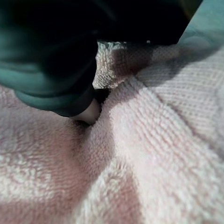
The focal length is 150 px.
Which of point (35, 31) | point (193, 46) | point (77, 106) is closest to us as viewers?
point (35, 31)

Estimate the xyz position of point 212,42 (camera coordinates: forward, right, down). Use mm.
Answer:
(99, 67, -46)

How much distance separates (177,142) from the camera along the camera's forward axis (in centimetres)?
6.6

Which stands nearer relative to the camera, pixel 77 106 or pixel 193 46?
pixel 77 106

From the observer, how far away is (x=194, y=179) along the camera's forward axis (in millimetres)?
57

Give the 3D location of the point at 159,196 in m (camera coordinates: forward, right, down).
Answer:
(0.062, 0.021, 0.037)

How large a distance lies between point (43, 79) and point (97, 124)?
0.115 feet

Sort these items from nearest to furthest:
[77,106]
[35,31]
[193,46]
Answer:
1. [35,31]
2. [77,106]
3. [193,46]

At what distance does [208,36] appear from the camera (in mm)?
109

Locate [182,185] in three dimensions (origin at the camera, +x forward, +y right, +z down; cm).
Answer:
(5.8, 2.8, 3.0)

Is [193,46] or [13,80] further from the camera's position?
[193,46]

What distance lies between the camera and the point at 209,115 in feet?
0.234

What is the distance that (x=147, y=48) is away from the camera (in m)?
0.079

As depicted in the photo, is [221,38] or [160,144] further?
[221,38]

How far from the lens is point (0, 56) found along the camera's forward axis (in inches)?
1.78

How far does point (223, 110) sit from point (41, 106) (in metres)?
0.086

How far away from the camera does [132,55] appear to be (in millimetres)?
79

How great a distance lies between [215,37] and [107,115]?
100mm

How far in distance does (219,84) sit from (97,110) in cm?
6.8

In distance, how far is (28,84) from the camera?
0.054 metres

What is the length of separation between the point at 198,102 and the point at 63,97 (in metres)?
0.065

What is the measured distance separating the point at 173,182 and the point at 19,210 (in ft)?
0.214

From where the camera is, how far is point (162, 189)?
0.204 ft
